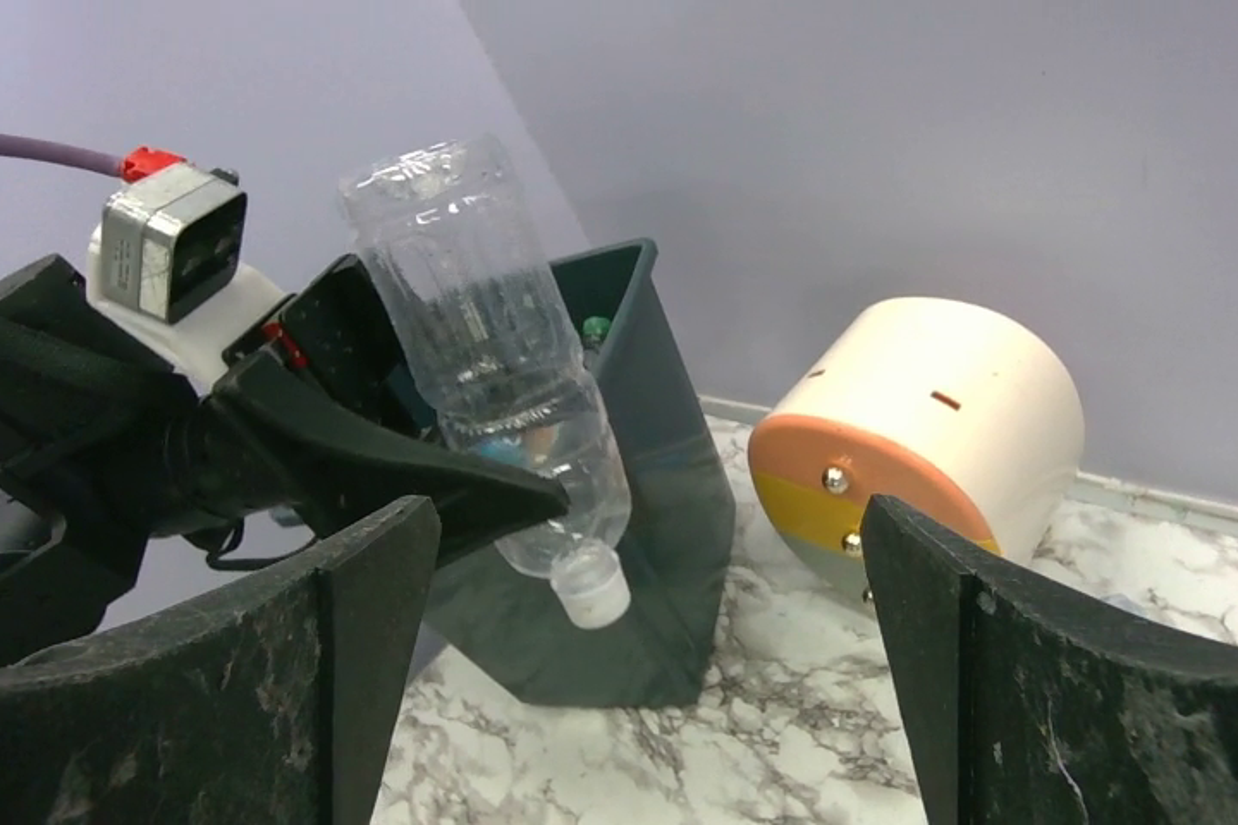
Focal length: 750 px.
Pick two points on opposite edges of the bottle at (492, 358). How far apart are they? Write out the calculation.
Real span: about 20.7 cm
Opposite edges: (413, 152), (597, 626)
Span in the image = sqrt((597 - 413)^2 + (626 - 152)^2) = 508 px
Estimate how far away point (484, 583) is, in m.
0.594
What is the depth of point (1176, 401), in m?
0.624
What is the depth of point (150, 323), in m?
0.259
